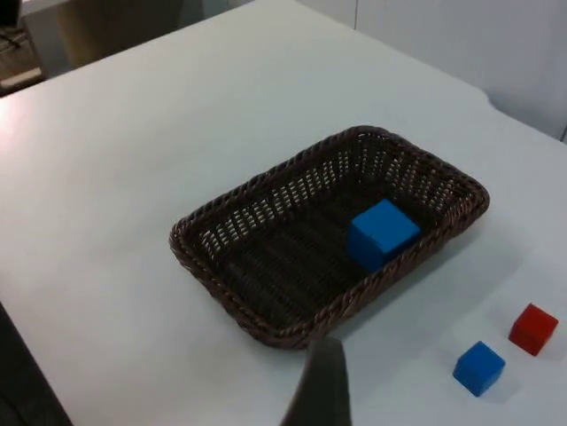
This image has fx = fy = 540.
pixel (92, 189) depth	69 cm.
pixel (465, 153) depth	73 cm.
pixel (251, 75) depth	89 cm.
pixel (182, 19) depth	148 cm.
pixel (490, 266) depth	58 cm.
pixel (398, 327) depth	53 cm.
viewer distance to pixel (324, 252)	58 cm.
